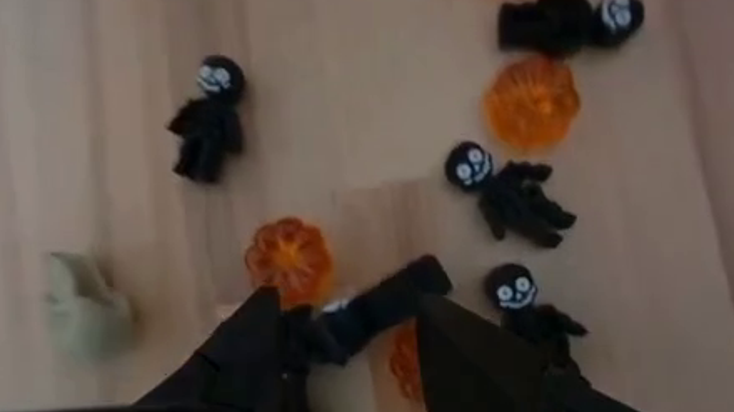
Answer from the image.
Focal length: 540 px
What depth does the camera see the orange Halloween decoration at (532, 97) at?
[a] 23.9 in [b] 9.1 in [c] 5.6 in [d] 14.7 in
[c]
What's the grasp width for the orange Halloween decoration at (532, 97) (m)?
0.024 m
